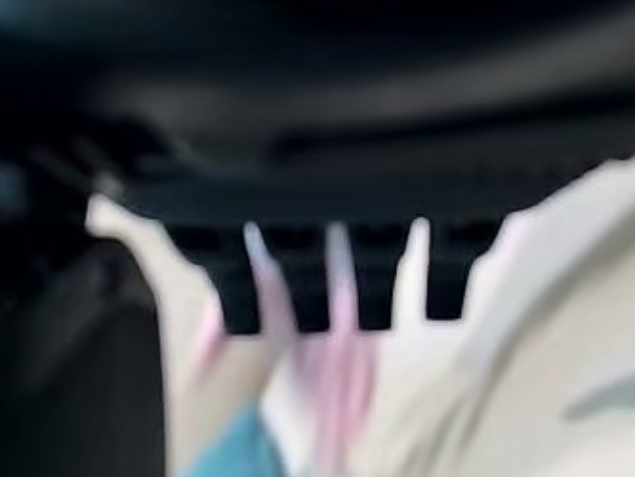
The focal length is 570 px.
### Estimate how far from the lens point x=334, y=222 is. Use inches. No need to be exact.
3 inches

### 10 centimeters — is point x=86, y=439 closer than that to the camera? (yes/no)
Yes

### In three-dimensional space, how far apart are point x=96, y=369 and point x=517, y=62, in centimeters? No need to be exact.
5 centimeters

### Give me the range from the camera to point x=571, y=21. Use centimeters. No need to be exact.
5 centimeters

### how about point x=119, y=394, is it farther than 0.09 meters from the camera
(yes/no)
No

